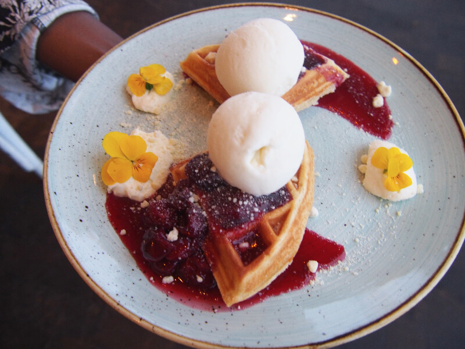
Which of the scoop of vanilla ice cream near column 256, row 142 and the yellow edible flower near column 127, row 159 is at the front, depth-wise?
scoop of vanilla ice cream
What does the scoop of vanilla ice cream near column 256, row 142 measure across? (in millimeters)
51
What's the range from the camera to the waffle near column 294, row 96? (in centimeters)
26.8
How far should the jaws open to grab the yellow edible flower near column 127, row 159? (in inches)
1.3
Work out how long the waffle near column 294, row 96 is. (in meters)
0.101
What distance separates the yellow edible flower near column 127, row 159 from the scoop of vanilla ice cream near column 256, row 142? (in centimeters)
8.2
